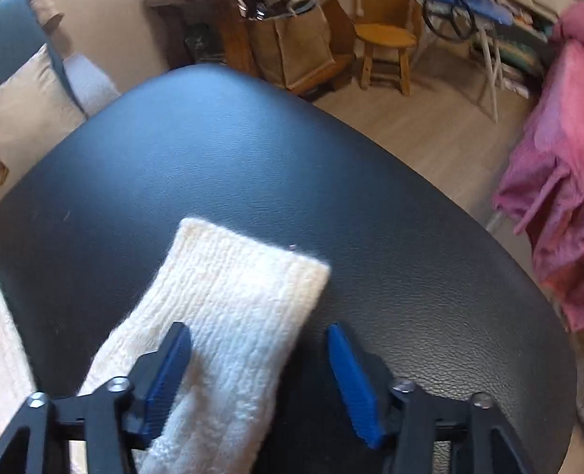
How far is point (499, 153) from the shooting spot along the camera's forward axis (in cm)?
82.7

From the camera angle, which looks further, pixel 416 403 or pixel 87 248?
pixel 87 248

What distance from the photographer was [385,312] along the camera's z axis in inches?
4.74

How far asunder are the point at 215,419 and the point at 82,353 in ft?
0.281

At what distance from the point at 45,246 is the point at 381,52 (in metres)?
1.325

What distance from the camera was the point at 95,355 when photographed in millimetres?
110

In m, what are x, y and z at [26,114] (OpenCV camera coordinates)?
(-0.596, -0.298, 0.418)

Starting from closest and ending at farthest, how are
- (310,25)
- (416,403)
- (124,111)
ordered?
(416,403) < (124,111) < (310,25)

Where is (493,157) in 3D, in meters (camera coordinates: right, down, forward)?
(0.708, -0.279, 0.820)

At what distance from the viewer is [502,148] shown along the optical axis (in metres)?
0.839

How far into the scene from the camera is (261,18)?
0.656 meters

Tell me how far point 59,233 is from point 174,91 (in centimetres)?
17.2

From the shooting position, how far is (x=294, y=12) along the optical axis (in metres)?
0.656

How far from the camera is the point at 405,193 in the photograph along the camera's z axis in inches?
6.02

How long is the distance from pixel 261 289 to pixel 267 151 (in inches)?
3.76

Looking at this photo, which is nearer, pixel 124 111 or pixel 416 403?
pixel 416 403

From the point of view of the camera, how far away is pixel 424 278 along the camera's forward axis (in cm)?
12.6

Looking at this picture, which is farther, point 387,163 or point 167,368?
point 387,163

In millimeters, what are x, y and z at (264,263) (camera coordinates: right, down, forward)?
(-12, 12, 132)

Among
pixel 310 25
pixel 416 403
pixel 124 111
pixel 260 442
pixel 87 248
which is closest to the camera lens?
pixel 416 403

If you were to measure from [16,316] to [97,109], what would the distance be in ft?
1.084

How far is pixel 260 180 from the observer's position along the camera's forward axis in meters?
0.168

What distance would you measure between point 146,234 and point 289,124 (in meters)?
0.120
